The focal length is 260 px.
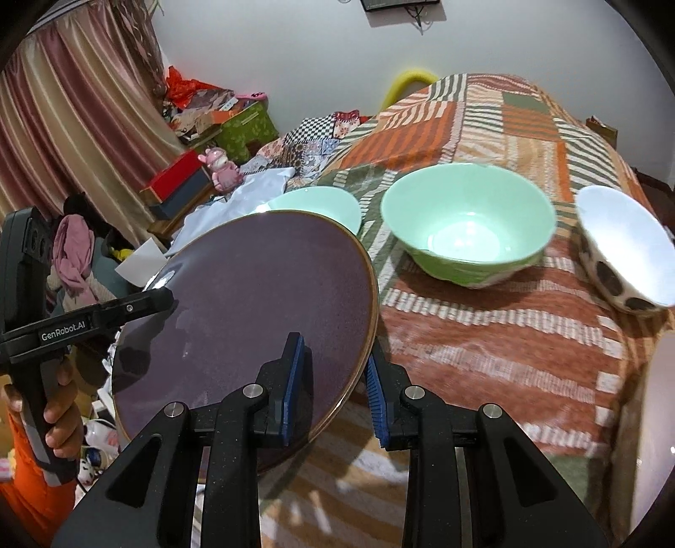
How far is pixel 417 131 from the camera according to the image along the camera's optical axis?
37.4cm

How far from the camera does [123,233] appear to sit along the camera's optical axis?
1.171 metres

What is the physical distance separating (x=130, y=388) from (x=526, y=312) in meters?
0.278

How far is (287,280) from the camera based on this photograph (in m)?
0.159

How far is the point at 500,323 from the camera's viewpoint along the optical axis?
14.5 cm

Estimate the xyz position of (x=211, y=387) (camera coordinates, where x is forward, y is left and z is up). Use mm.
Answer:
(130, 68, -62)

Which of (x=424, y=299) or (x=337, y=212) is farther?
(x=337, y=212)

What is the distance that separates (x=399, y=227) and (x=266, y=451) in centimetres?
17.3

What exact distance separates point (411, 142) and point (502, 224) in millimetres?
233

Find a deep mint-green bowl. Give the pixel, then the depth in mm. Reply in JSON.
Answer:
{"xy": [464, 219], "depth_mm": 222}

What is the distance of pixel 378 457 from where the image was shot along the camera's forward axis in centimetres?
12.4

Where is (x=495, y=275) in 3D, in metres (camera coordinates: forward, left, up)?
(0.142, -0.105, 0.003)

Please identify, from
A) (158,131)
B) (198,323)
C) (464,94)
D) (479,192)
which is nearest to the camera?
(198,323)

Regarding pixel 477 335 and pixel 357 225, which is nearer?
pixel 477 335

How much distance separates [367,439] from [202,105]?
2.077m

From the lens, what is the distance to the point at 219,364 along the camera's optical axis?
0.457 ft

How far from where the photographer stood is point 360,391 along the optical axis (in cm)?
15.5

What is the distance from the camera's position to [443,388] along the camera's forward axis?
0.135 meters
